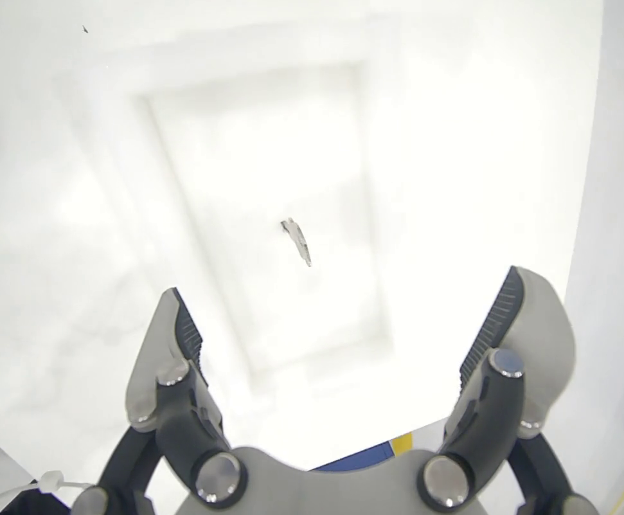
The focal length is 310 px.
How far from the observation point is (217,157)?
0.683ft

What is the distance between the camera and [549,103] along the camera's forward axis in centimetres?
23.7

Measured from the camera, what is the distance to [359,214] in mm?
239

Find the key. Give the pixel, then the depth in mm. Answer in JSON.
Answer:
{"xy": [297, 242], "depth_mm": 233}

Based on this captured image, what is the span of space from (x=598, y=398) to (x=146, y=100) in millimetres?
2483

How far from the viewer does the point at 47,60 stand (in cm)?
17.3

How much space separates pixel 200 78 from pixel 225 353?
0.678 ft

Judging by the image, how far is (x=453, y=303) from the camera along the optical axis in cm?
29.8

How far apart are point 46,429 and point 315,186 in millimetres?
316

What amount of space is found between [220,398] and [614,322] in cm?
191.3

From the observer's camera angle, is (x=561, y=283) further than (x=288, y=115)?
Yes

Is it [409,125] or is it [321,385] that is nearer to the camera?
[409,125]

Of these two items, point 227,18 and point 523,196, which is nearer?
point 227,18

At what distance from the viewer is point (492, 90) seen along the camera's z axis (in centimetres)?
22.7

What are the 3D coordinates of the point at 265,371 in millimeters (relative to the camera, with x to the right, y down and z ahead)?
(-42, 107, 286)

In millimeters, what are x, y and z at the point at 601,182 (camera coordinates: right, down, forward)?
(1048, -274, 1038)

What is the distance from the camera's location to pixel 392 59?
8.14 inches

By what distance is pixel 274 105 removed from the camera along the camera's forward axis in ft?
0.671
